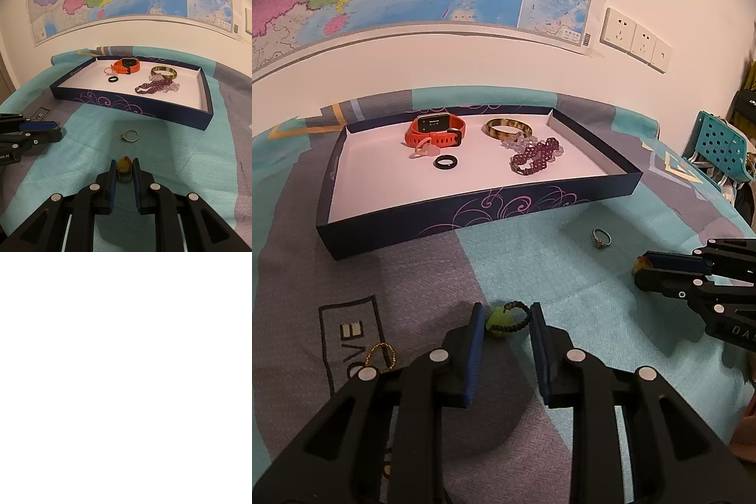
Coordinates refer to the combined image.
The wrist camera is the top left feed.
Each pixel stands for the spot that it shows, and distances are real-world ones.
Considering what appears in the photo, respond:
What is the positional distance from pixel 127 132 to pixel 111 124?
2.8cm

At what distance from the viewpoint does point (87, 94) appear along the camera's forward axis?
193 millimetres

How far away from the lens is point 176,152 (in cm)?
13.3

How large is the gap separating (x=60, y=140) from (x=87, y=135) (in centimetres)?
4.1

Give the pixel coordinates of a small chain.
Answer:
[124,167]

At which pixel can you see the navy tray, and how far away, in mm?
[133, 105], 174 mm

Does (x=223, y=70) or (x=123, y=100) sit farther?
(x=223, y=70)

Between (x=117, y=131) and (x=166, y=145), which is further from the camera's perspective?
(x=117, y=131)

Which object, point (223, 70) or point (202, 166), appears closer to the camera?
point (202, 166)

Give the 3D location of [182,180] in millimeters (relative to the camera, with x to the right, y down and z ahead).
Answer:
(58, 55, 109)

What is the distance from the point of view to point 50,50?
1.591ft

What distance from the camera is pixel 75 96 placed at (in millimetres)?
210

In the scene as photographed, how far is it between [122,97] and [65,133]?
97mm

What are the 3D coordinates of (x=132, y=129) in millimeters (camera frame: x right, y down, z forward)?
(9, 5, 160)

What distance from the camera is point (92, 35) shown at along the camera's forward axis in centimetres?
36.9

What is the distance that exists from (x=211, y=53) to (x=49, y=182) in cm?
45.6

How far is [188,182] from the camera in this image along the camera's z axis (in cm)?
10.7

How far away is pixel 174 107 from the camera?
0.146 meters

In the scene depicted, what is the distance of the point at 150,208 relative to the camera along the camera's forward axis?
0.208 feet

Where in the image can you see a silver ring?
(130,135)
